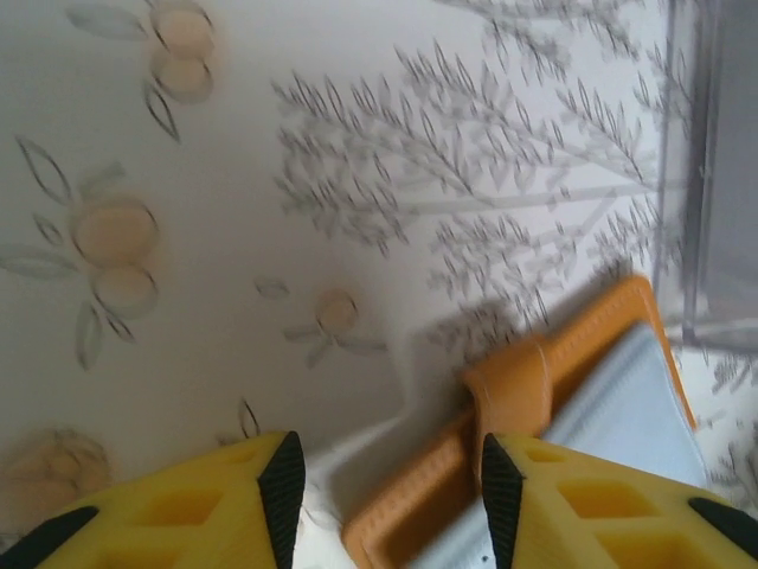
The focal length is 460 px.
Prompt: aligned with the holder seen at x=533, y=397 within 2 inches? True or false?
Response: True.

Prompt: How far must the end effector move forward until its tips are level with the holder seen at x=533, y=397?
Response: 1.2 centimeters.

